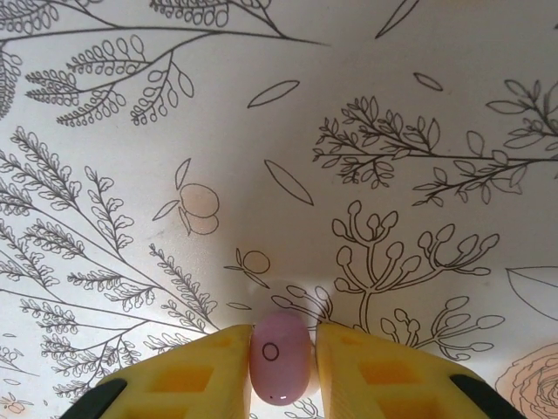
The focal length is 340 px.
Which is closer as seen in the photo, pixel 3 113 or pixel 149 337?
pixel 3 113

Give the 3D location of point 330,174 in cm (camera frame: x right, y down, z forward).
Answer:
(1.0, -0.7, 7.1)

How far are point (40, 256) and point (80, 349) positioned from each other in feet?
0.122

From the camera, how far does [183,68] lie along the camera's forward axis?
0.217ft

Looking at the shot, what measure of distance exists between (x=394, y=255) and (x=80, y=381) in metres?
0.118

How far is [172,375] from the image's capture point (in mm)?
69

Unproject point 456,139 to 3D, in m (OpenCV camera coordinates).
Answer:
(0.033, -0.013, 0.064)

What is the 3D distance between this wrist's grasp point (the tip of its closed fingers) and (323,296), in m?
0.018

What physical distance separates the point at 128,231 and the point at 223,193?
0.096ft

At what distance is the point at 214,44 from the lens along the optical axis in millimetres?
63

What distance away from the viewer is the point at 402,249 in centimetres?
7.6

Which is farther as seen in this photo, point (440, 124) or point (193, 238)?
point (193, 238)

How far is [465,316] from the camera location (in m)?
0.082

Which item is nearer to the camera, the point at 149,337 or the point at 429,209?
the point at 429,209

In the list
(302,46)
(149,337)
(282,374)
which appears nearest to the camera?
(302,46)

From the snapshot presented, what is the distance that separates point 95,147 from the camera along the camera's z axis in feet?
0.253

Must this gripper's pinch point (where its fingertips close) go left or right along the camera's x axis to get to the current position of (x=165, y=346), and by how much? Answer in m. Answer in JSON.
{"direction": "left", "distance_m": 0.037}

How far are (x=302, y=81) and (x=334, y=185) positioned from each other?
0.022m

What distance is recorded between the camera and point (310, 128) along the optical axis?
68 mm

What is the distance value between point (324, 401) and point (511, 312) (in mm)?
50

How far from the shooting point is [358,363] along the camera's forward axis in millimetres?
69

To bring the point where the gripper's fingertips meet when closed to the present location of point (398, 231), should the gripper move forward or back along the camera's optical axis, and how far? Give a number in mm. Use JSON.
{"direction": "back", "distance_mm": 19}

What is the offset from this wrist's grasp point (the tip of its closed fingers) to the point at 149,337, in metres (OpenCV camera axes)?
(-0.042, 0.004, 0.010)

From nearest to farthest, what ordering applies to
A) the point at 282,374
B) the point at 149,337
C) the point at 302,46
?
the point at 302,46 → the point at 282,374 → the point at 149,337

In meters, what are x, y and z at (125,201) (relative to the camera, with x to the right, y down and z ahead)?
(-0.038, -0.002, 0.082)

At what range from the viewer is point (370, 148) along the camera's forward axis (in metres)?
0.068
